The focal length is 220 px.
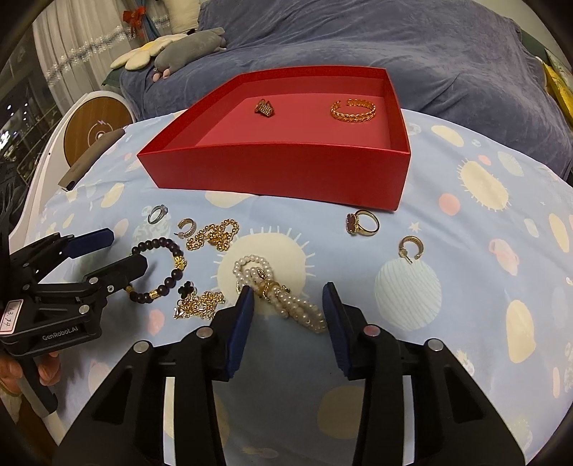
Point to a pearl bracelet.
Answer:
(279, 294)

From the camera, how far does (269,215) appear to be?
164 mm

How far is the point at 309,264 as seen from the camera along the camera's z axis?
0.455 feet

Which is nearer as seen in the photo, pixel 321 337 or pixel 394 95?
pixel 321 337

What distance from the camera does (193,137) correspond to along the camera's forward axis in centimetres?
25.0

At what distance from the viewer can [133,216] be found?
0.197 m

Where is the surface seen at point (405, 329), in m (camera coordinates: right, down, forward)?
(0.068, 0.055, 0.104)

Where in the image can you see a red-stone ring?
(361,222)

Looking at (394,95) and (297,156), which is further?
(394,95)

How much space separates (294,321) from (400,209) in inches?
4.32

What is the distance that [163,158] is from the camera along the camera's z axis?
170 mm

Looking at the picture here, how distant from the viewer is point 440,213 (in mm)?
141

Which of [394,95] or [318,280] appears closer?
[318,280]

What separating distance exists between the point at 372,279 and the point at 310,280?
38 millimetres

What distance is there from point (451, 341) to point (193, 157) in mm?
223

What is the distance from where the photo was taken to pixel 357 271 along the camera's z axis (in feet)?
0.429

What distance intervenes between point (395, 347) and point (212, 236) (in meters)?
0.142

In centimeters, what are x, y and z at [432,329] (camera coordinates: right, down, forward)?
(8.5, 5.7, 9.9)

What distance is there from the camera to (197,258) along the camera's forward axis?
0.155 m
